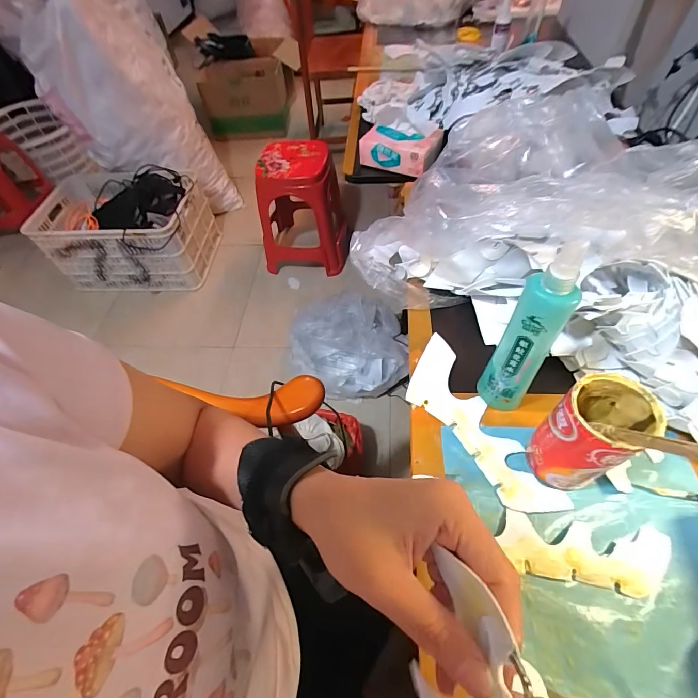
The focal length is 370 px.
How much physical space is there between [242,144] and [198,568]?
2.21 metres

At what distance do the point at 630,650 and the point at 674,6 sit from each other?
1024 mm

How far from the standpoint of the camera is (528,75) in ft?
2.08

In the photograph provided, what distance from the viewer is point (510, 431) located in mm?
406

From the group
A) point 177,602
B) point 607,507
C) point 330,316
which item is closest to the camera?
point 177,602

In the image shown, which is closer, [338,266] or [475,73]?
[475,73]

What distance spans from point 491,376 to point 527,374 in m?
0.04

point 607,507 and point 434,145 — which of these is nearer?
point 607,507

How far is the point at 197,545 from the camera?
9.43 inches

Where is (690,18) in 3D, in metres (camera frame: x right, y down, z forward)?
(0.604, -0.584, 0.656)

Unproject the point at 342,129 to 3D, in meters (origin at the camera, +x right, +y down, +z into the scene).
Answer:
(-0.038, -1.295, 2.187)

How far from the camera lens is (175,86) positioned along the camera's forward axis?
4.447 feet

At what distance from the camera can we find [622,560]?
32.2 cm

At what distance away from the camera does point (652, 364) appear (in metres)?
0.37

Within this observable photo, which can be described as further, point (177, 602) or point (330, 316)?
point (330, 316)

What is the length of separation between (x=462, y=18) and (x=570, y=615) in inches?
51.75

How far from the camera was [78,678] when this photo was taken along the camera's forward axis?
0.17m

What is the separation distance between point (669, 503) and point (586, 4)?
1.18 metres

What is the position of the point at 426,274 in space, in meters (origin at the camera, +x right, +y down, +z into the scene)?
(0.112, -0.108, 0.535)

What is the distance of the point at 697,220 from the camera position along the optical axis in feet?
1.10

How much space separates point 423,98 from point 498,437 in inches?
28.30

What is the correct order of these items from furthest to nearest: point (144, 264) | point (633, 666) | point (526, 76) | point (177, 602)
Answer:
point (144, 264)
point (526, 76)
point (633, 666)
point (177, 602)

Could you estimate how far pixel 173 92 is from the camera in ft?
4.39
